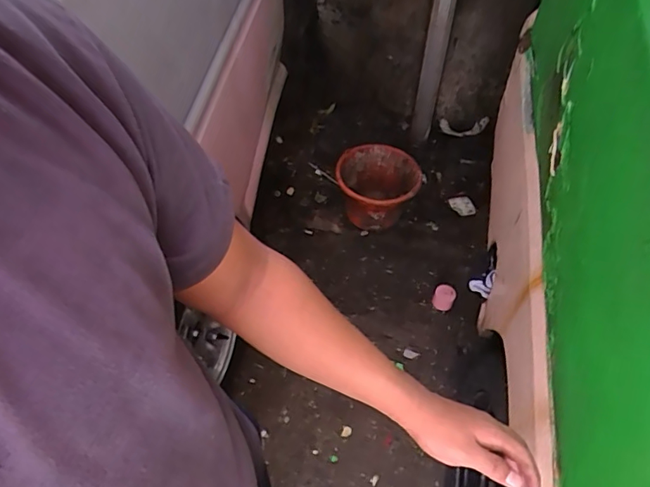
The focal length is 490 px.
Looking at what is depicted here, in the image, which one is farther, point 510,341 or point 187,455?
point 510,341

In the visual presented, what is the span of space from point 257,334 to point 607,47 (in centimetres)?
50.5

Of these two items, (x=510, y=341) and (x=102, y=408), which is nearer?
(x=102, y=408)

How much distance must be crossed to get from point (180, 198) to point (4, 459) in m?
0.163

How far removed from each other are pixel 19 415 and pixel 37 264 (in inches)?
2.27

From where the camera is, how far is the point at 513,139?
1096 millimetres

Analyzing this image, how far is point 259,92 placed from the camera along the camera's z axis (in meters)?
1.250

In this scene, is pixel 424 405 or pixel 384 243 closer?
pixel 424 405

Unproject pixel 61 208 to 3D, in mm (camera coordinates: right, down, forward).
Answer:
(-111, -15, 206)

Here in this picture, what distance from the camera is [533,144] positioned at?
2.628ft

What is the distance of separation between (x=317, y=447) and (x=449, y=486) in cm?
33.4

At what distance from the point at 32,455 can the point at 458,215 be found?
5.147 feet

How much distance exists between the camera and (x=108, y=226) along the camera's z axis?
0.734 ft

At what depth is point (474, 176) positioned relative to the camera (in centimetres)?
166.0

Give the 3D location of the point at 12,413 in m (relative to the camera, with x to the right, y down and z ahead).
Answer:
(-0.118, 0.064, 0.184)

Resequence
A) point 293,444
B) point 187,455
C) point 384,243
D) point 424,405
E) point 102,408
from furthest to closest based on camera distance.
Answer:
point 384,243 > point 293,444 > point 424,405 > point 187,455 > point 102,408

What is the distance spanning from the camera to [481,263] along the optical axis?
5.067 ft

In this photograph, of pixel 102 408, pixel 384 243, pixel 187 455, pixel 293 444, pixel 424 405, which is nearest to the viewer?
pixel 102 408

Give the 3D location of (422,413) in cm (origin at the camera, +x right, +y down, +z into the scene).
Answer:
(9.5, 16.6, 47.5)

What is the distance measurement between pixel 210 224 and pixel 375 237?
127.9 centimetres

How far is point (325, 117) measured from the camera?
181.4 cm

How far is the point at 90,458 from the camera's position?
0.217m

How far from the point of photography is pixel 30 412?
0.189m
